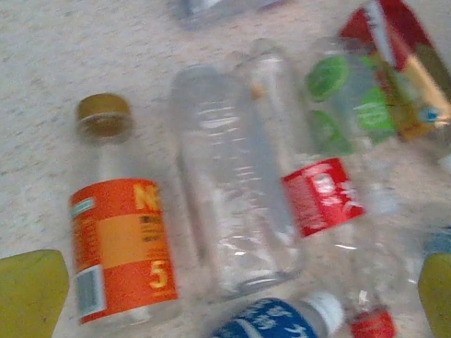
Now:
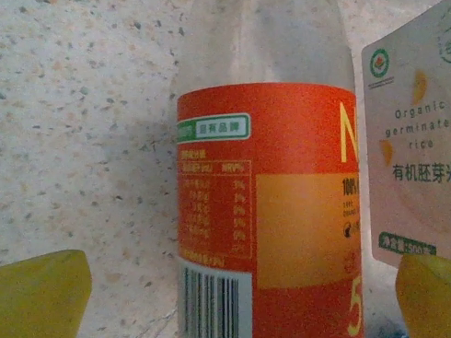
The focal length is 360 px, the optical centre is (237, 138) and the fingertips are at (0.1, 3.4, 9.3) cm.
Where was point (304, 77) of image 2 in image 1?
[119, 177]
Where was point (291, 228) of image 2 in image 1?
[114, 240]
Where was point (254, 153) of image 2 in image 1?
[96, 212]
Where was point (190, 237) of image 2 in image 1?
[77, 261]
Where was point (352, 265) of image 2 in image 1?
[151, 254]
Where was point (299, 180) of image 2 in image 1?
[117, 219]
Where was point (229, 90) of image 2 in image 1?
[85, 189]
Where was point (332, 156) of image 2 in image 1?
[132, 207]
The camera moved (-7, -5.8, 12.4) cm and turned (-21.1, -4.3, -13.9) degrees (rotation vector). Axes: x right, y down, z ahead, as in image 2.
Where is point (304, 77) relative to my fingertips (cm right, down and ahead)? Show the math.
In image 1: (119, 177)
Lens distortion: small
Corrected for the turn = (119, 177) rotated by (21.1, 4.3, 13.9) degrees = (154, 17)
Parallax in x = 154 − 304 = -150 px
Pixels from centre = 154 − 237 = -83 px
Depth = (focal length × move right − pixels from centre × move ahead) / parallax = (360 × (-7) − (-83) × 12.4) / (-150) = (-2520 − (-1029.2)) / (-150) = -1490.8 / (-150) = 9.9 cm
Right of the camera = (x − centre x) × depth / focal length = (304 − 237) × 9.9 / 360 = 1.8 cm
Down from the camera = (y − centre y) × depth / focal length = (77 − 138) × 9.9 / 360 = -1.7 cm
Offset = (right, down, depth) − fingertips = (1.8, -1.7, 9.9) − (0.1, 3.4, 9.3) = (1.7, -5.1, 0.6) cm
Between the fingers? no
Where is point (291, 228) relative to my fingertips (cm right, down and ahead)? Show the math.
In image 1: (114, 240)
Lens distortion: small
Corrected for the turn = (114, 240) rotated by (21.1, 4.3, 13.9) degrees = (141, 77)
Parallax in y = 77 − 228 = -151 px
Pixels from centre = 77 − 138 = -61 px
Depth = (focal length × move down − pixels from centre × move ahead) / parallax = (360 × (-5.8) − (-61) × 12.4) / (-151) = (-2088 − (-756.4)) / (-151) = -1331.6 / (-151) = 8.8 cm
Right of the camera = (x − centre x) × depth / focal length = (291 − 237) × 8.8 / 360 = 1.3 cm
Down from the camera = (y − centre y) × depth / focal length = (228 − 138) × 8.8 / 360 = 2.2 cm
Offset = (right, down, depth) − fingertips = (1.3, 2.2, 8.8) − (0.1, 3.4, 9.3) = (1.2, -1.2, -0.5) cm
Between the fingers? maybe
